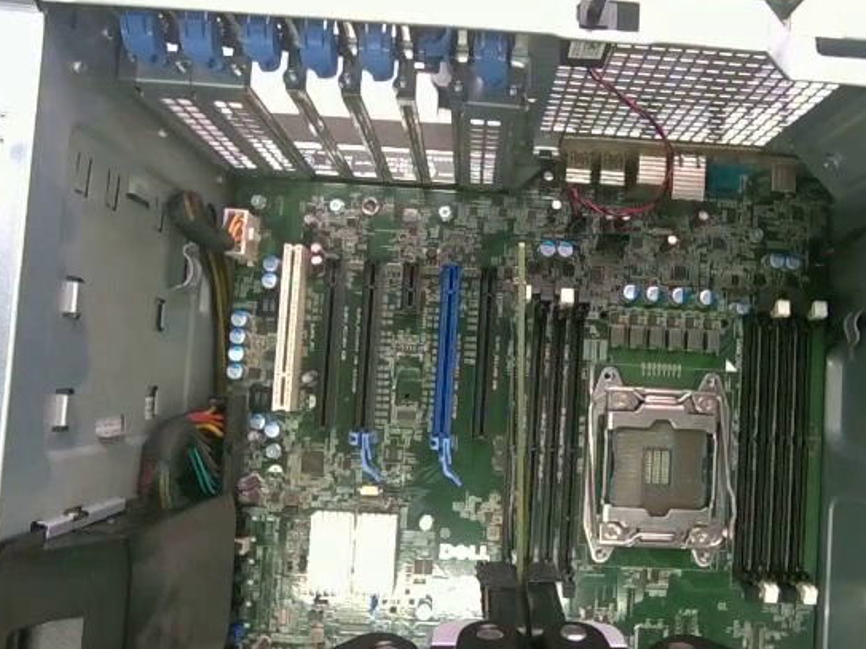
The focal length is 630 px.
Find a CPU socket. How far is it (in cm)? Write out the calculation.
Pixel: (657, 466)
Edges: (657, 546), (661, 390)
Size in pixels = √((661 − 657)² + (546 − 390)²) = 156 px
True size ≈ 8.2 cm
Distance = focal length × true size / size in pixels = 630 × 8.2 / 156 = 33.1 cm
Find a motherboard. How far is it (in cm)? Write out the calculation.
Pixel: (669, 415)
Edges: (248, 431), (821, 421)
Size in pixels = √((821 − 248)² + (431 − 421)²) = 573 px
True size ≈ 30.5 cm
Distance = focal length × true size / size in pixels = 630 × 30.5 / 573 = 33.5 cm
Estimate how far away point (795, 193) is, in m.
0.346
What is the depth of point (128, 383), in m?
0.251
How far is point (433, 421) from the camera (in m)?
0.328
